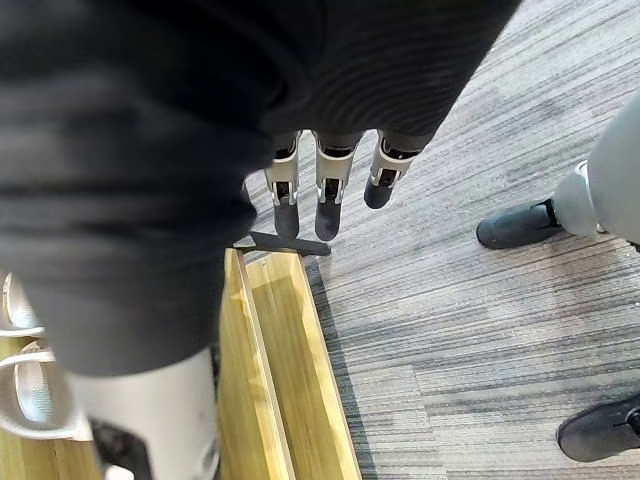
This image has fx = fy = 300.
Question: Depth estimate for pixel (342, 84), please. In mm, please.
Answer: 66mm

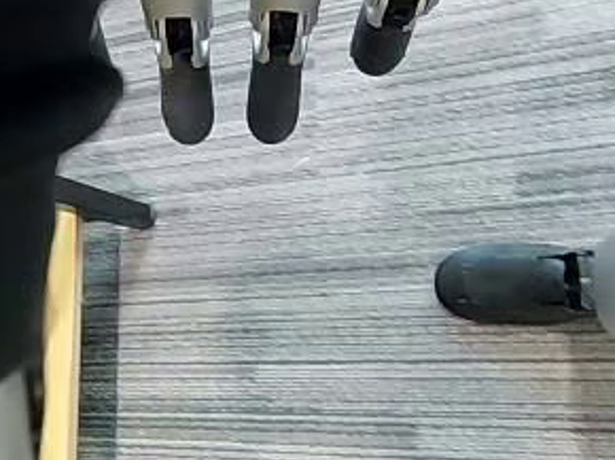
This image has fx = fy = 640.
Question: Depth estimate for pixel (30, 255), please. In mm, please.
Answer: 57mm

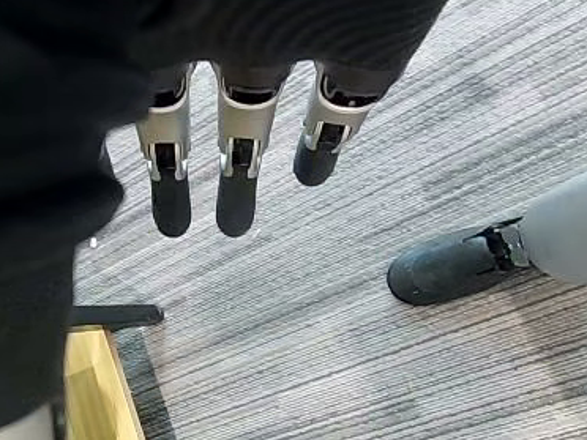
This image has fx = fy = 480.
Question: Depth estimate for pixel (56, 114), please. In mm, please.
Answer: 47mm

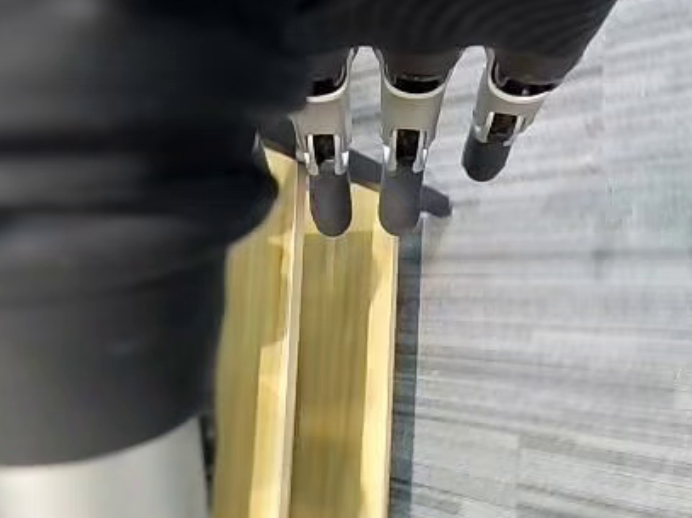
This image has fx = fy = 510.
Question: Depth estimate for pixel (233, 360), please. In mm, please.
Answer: 456mm

